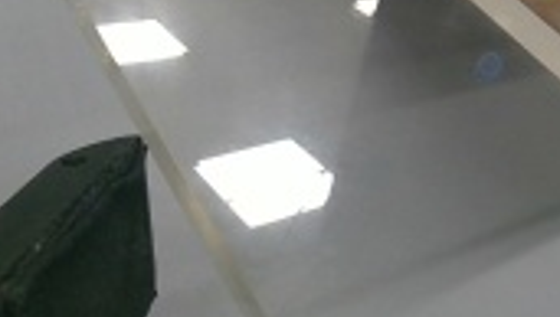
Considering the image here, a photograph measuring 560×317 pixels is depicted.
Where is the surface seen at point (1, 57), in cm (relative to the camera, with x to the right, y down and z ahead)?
(-5.7, -2.1, 15.3)

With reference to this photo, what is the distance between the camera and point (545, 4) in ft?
0.50

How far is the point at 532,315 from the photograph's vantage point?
163 millimetres

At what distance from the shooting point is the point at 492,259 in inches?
6.55

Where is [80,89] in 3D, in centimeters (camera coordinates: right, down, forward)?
(-4.2, -1.5, 15.5)

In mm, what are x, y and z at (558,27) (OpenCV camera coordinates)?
(59, -28, 144)

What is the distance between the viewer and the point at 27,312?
63 mm

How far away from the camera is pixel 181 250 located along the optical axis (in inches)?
5.44

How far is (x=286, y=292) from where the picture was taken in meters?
0.14

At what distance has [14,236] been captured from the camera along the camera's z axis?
0.226 ft

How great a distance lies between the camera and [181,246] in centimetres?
13.9

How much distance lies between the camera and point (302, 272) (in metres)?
0.15
